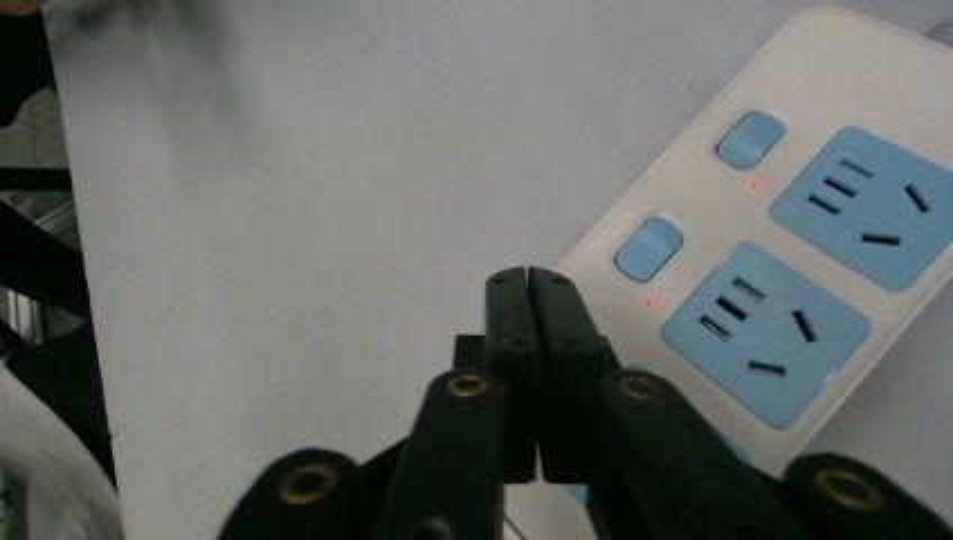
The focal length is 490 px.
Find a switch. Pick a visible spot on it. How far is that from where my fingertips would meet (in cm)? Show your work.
Where the fingertips would meet: at (514, 298), depth ≈ 11.2 cm
Switch: at (650, 250), depth ≈ 12.9 cm
Ahead = object depth − fingertip depth = 12.9 − 11.2 = 1.7 cm
Right of the fingertips ≈ 3.7 cm
Down from the fingertips ≈ -1.2 cm
Total distance = √(ahead² + right² + down²) = √(1.7² + 3.7² + (-1.2)²) = 4.2 cm
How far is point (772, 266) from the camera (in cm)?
11.9
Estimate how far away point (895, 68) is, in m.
0.128
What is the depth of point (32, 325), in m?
1.137
